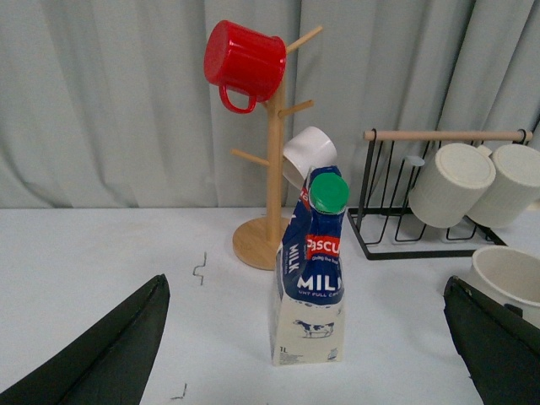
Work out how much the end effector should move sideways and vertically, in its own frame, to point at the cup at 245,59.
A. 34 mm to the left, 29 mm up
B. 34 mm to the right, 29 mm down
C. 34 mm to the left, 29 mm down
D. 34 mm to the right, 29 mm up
A
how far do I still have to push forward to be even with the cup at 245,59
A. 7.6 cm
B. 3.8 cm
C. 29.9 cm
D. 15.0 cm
C
